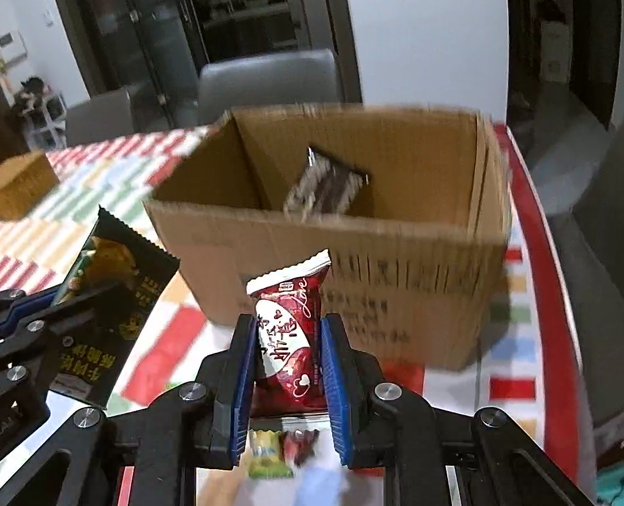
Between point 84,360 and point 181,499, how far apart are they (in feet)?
0.336

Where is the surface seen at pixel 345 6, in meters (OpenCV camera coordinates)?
(0.137, -0.888, 1.056)

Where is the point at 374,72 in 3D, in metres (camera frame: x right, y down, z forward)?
(0.249, -0.684, 1.221)

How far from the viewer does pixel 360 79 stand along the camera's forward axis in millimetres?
1257

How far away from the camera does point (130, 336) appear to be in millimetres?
140

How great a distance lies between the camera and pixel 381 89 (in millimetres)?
1267

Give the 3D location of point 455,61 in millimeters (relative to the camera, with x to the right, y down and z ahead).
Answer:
(541, -692, 1094)

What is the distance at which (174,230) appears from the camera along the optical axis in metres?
0.226

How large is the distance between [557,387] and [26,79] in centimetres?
276.2

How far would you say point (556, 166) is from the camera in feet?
5.203

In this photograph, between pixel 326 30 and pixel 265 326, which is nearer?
pixel 265 326

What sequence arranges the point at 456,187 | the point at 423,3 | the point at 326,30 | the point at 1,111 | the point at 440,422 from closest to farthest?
the point at 440,422
the point at 456,187
the point at 423,3
the point at 326,30
the point at 1,111

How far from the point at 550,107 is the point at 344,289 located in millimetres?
2858

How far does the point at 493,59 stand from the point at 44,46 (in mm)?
2398

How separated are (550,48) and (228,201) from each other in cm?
342.4

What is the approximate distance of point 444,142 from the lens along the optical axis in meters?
0.266

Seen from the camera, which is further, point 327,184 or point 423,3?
point 423,3

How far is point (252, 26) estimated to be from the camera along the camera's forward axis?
9.583ft

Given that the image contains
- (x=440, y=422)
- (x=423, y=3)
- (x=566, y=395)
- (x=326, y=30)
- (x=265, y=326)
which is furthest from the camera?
(x=326, y=30)

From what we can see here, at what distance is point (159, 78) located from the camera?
160.5cm

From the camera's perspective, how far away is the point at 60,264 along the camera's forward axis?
0.439m

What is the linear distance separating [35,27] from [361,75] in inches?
78.13

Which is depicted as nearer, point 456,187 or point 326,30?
point 456,187
